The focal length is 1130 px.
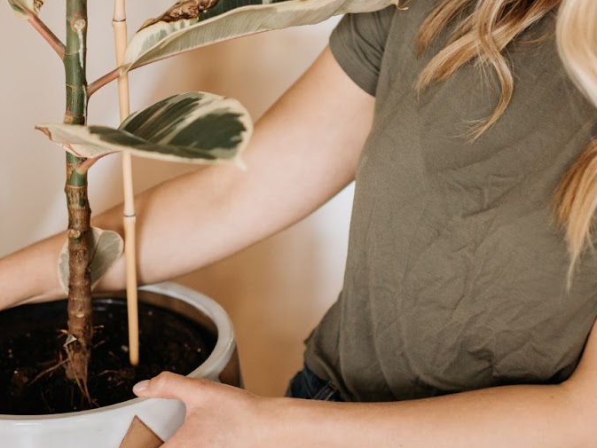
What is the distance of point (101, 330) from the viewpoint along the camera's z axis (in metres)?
1.01

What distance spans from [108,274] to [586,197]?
44 centimetres

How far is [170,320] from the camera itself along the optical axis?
104 centimetres

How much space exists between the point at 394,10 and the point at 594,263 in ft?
1.02

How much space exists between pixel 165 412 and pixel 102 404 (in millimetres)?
93

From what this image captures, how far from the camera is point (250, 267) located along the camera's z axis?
3.90 m

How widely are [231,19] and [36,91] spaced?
2.96 metres

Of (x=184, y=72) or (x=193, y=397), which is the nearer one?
(x=193, y=397)

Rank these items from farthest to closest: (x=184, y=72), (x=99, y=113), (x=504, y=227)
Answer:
(x=184, y=72), (x=99, y=113), (x=504, y=227)

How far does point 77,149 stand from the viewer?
79 centimetres

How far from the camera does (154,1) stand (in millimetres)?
6294

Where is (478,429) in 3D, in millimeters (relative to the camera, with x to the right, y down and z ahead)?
(145, 166, 919)

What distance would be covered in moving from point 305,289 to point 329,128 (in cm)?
263

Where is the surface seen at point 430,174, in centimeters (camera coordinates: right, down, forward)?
(12, -4, 100)

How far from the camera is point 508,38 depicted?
3.26 feet

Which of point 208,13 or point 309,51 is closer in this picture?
point 208,13

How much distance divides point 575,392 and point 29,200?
283 cm

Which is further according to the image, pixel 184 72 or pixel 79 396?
pixel 184 72

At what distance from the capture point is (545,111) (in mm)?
974

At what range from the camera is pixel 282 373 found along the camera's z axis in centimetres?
309

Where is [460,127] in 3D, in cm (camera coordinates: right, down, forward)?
(14, -8, 100)

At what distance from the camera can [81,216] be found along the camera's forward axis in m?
0.89

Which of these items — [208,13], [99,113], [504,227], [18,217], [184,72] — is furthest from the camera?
[184,72]
